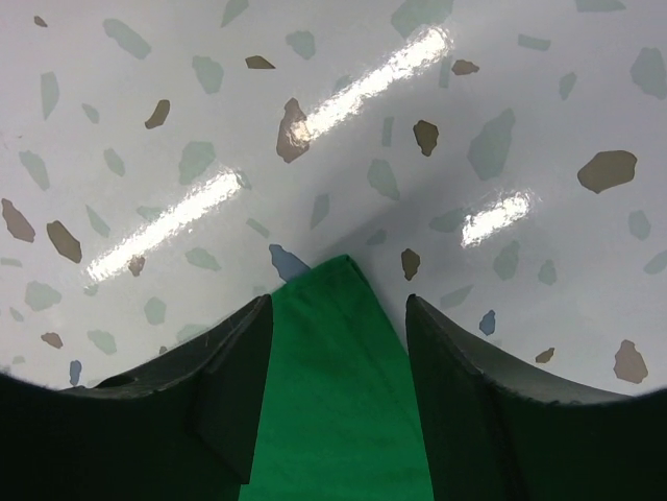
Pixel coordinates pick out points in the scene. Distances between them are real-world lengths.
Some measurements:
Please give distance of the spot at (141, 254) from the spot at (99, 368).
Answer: Approximately 6.9 cm.
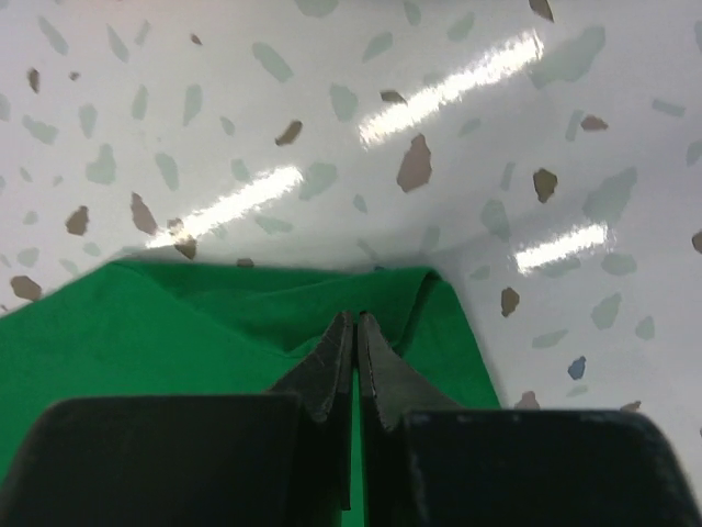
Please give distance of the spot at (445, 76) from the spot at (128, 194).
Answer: Approximately 15.4 cm.
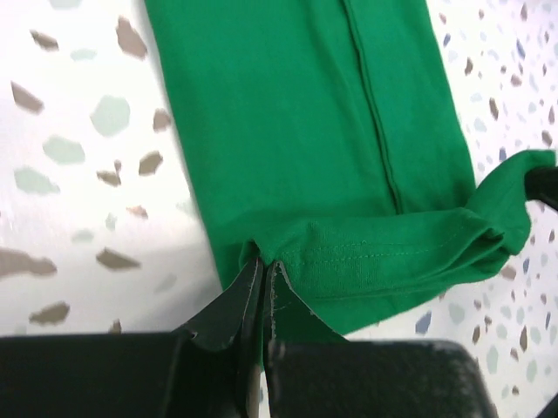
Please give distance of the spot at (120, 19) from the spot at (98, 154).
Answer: Approximately 6.9 cm.
